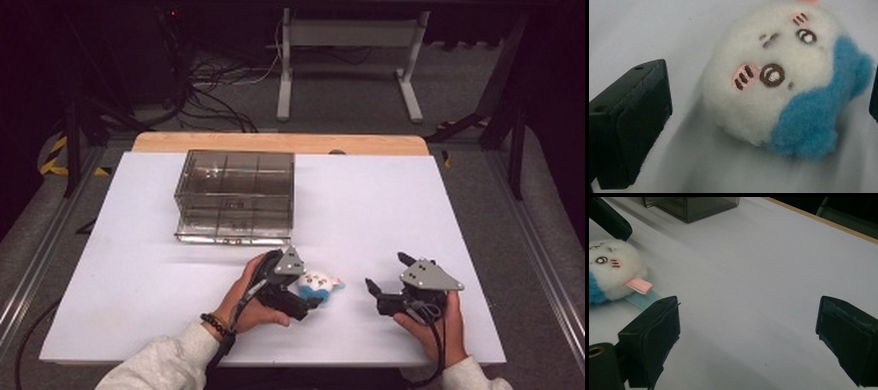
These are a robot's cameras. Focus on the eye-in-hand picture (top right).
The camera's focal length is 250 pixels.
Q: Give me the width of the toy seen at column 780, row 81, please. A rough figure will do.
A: 5 cm
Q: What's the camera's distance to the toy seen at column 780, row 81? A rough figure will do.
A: 8 cm
